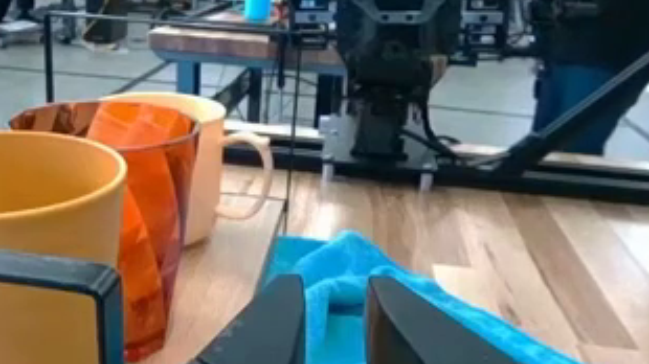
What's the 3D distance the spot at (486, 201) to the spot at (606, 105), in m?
0.162 metres.

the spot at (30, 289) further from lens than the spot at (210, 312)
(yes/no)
No.

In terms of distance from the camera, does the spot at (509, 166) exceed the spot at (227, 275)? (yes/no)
Yes.

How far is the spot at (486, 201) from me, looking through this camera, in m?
0.733 metres.

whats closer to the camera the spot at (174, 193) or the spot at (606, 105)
The spot at (174, 193).

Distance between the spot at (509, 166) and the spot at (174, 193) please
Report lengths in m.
0.529 metres.

